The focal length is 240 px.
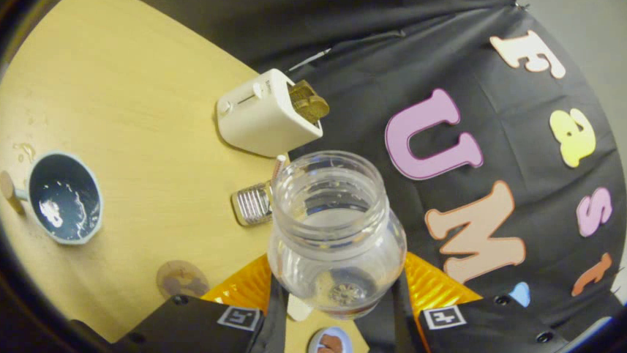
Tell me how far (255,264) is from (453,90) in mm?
858

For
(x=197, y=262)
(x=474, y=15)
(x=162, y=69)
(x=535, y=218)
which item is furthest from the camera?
(x=474, y=15)

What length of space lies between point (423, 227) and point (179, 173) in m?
0.673

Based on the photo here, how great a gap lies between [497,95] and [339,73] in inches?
24.95

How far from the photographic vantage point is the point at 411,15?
0.686 metres

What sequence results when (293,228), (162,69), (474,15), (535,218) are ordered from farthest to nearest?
(474,15)
(535,218)
(162,69)
(293,228)

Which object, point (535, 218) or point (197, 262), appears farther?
point (535, 218)

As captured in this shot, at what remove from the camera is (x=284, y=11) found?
0.593 m

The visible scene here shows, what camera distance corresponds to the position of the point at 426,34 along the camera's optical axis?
28.86 inches

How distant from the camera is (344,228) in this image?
0.079 meters

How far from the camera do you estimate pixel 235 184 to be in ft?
1.546

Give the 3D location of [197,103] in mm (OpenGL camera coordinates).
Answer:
(-260, 173, -459)

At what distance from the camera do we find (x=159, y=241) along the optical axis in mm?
273

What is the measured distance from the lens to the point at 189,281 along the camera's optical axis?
27.8cm

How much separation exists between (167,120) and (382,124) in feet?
2.188

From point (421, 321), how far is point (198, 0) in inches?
32.44

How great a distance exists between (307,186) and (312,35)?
2.881 ft

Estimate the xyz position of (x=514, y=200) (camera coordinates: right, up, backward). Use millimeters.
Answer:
(618, -104, -553)

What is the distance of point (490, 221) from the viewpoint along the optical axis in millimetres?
582

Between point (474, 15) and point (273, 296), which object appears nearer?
point (273, 296)

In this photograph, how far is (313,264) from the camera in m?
0.093

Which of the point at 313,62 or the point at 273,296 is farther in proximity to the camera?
the point at 313,62

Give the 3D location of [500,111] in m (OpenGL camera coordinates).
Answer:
(0.621, 0.240, -0.599)
